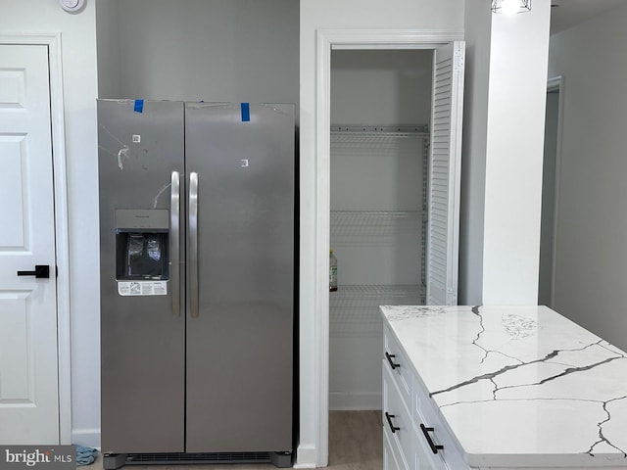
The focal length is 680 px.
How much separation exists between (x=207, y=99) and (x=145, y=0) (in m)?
0.64

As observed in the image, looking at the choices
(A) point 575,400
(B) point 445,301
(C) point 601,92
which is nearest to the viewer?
(A) point 575,400

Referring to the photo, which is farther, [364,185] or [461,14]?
[364,185]

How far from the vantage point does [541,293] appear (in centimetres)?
485

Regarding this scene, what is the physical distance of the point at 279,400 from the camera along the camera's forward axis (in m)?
3.33

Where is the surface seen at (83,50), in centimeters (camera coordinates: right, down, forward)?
(-112, -90, 332)

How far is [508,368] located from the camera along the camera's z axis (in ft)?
6.49

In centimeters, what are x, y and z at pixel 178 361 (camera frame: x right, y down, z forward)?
(-65, 61, 327)

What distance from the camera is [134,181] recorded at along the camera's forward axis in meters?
3.17

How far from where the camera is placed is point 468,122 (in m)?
3.11

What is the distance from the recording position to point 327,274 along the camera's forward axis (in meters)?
3.36

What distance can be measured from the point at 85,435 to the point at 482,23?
2.77 m

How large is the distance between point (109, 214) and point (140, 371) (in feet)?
2.51

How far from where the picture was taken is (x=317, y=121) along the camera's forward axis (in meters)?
3.26

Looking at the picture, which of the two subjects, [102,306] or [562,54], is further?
[562,54]

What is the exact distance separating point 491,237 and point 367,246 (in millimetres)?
1260

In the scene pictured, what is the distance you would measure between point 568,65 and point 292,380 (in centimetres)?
263

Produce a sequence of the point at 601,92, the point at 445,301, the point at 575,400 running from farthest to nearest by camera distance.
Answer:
the point at 601,92
the point at 445,301
the point at 575,400

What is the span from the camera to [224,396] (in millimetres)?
3309

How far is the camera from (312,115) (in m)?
3.26

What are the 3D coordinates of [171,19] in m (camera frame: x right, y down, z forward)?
(-0.79, -1.21, 3.82)

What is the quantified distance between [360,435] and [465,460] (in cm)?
240

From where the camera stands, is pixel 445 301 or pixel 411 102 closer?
pixel 445 301
